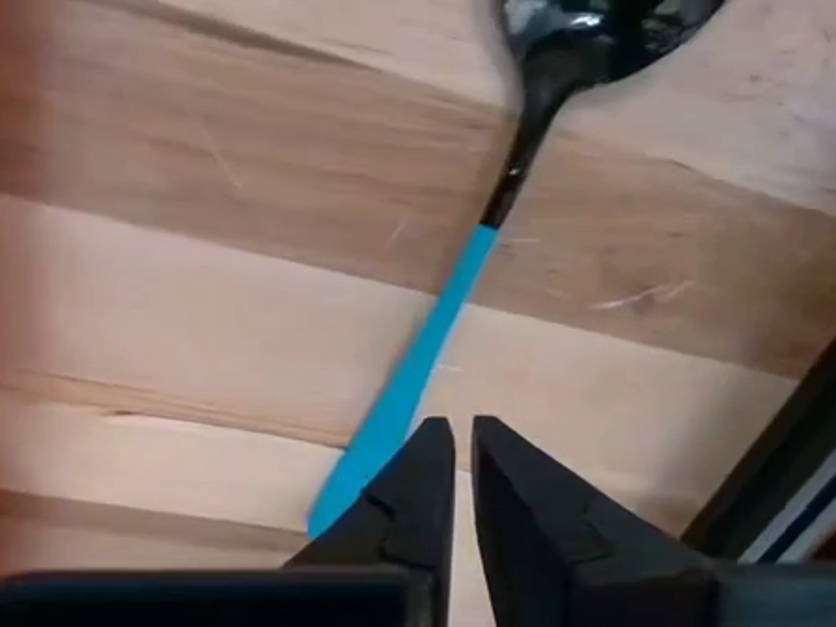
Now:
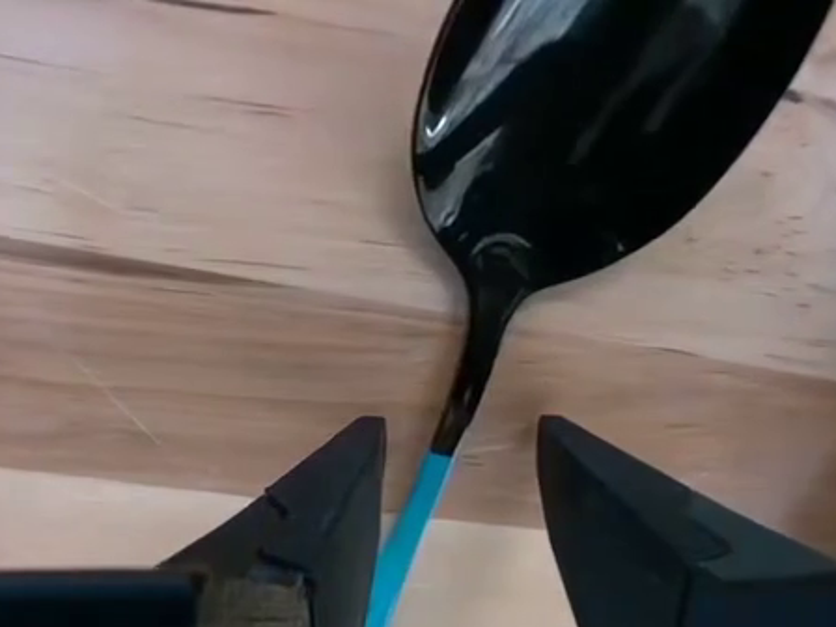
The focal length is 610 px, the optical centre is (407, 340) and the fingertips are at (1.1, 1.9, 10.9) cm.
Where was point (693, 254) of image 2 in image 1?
[702, 76]
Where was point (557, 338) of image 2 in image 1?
[586, 141]
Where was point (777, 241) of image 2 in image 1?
[769, 71]
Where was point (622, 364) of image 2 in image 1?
[634, 172]
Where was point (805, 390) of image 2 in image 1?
[774, 212]
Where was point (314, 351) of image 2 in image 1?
[393, 134]
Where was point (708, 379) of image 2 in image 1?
[699, 193]
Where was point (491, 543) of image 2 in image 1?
[516, 332]
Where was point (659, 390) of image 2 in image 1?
[661, 200]
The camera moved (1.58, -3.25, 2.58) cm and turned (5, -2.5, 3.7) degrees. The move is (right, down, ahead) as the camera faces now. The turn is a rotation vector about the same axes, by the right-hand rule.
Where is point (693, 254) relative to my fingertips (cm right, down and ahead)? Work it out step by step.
Match in image 1: (702, 76)
Lens distortion: small
With the camera's turn undone = (702, 76) rotated by (-5, 2.5, -3.7) degrees = (709, 113)
Shift in y = 113 - 254 = -141 px
Pixels from centre = 113 - 340 = -227 px
Depth = (focal length · move down - pixels from centre · move ahead) / shift = (610 · (-3.25) - (-227) · 2.58) / (-141) = (-1982.5 - (-585.66)) / (-141) = -1396.84 / (-141) = 9.9 cm
Right of the camera = (x - centre x) · depth / focal length = (693 - 407) · 9.9 / 610 = 4.6 cm
Down from the camera = (y - centre y) · depth / focal length = (254 - 340) · 9.9 / 610 = -1.4 cm
From the fingertips = (right, down, depth) - fingertips = (4.6, -1.4, 9.9) - (1.1, 1.9, 10.9) = (3.5, -3.3, -1.0) cm
Would closing now pinch that exact spot? no
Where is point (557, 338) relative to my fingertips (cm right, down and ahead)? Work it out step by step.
Match in image 1: (586, 141)
Lens distortion: small
With the camera's turn undone = (586, 141) rotated by (-5, 2.5, -3.7) degrees = (599, 184)
Shift in y = 184 - 338 = -154 px
Pixels from centre = 184 - 340 = -156 px
Depth = (focal length · move down - pixels from centre · move ahead) / shift = (610 · (-3.25) - (-156) · 2.58) / (-154) = (-1982.5 - (-402.48)) / (-154) = -1580.02 / (-154) = 10.3 cm
Right of the camera = (x - centre x) · depth / focal length = (557 - 407) · 10.3 / 610 = 2.5 cm
Down from the camera = (y - centre y) · depth / focal length = (338 - 340) · 10.3 / 610 = 0.0 cm
From the fingertips = (right, down, depth) - fingertips = (2.5, 0.0, 10.3) - (1.1, 1.9, 10.9) = (1.4, -1.9, -0.6) cm
Would closing now pinch that exact spot? no
